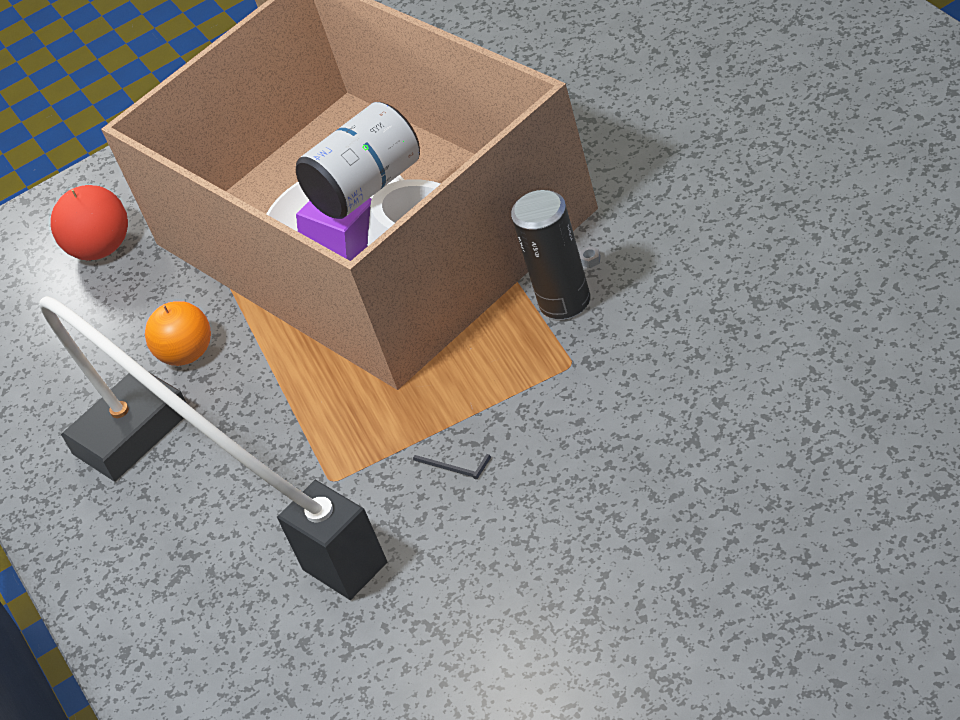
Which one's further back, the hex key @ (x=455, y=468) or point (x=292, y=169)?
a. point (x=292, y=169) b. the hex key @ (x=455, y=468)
a
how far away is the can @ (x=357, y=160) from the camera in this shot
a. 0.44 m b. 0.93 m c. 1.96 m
c
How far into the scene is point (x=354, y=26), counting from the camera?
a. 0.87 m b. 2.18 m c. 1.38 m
b
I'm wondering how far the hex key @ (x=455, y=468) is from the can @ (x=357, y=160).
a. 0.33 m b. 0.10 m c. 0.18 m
a
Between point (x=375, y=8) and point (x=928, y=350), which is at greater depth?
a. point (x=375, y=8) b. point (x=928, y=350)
a
